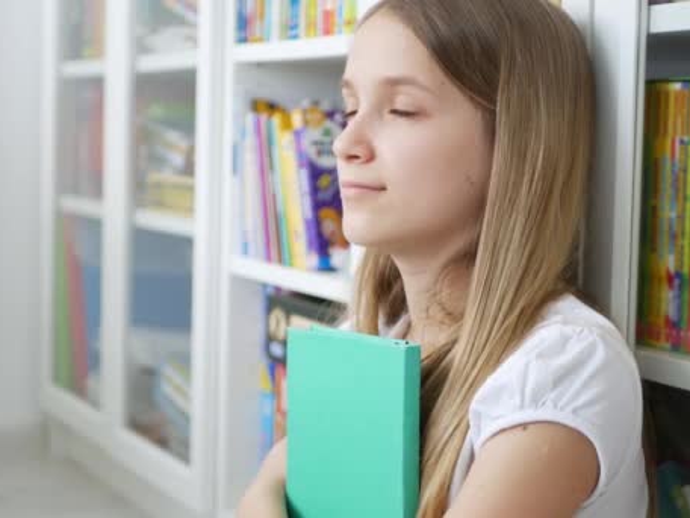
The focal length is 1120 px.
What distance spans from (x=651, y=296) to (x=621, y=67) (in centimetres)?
22

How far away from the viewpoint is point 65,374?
8.26 feet

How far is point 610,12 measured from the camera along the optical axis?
106 cm

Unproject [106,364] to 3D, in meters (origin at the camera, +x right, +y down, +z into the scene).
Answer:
(-0.48, 0.21, 2.24)

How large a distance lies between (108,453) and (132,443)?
0.19 meters

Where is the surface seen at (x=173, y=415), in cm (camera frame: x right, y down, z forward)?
(-32, 29, 205)

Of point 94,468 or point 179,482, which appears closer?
point 179,482

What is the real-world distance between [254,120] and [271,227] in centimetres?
17

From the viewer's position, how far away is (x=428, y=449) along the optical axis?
1.00m

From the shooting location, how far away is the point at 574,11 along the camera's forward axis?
3.63 feet

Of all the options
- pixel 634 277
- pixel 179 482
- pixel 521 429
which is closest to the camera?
pixel 521 429

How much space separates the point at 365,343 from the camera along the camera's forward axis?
1001mm

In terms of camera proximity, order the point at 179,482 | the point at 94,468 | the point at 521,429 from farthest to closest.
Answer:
1. the point at 94,468
2. the point at 179,482
3. the point at 521,429

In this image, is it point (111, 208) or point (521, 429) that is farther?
point (111, 208)

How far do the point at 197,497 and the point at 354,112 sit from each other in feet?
3.21

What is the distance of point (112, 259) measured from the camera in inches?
86.9

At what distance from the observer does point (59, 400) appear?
2.49 m

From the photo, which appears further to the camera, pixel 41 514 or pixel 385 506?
pixel 41 514

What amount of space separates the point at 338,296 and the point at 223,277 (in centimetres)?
35

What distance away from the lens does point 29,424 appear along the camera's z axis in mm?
2775

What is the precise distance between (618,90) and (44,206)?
1.81 meters

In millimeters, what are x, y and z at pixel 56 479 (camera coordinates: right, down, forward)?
(-637, 487, 2448)

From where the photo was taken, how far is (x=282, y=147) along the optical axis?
1.66 m
